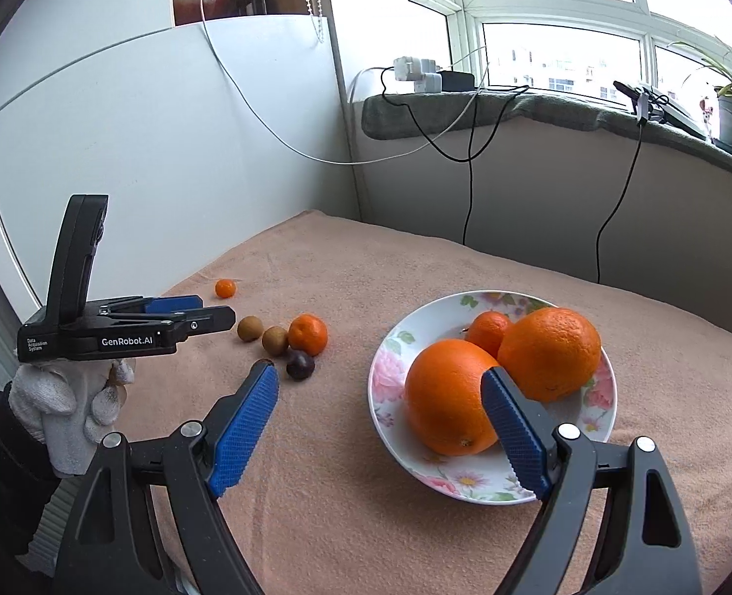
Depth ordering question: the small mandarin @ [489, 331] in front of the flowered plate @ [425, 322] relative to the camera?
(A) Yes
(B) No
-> (A) Yes
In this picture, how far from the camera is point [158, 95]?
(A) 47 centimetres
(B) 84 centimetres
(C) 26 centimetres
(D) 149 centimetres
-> (C) 26 centimetres
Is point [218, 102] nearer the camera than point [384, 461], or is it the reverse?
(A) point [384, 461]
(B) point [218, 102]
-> (A) point [384, 461]
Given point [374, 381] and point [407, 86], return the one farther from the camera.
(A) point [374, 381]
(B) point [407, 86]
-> (B) point [407, 86]
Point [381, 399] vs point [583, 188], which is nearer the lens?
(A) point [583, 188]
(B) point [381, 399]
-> (B) point [381, 399]
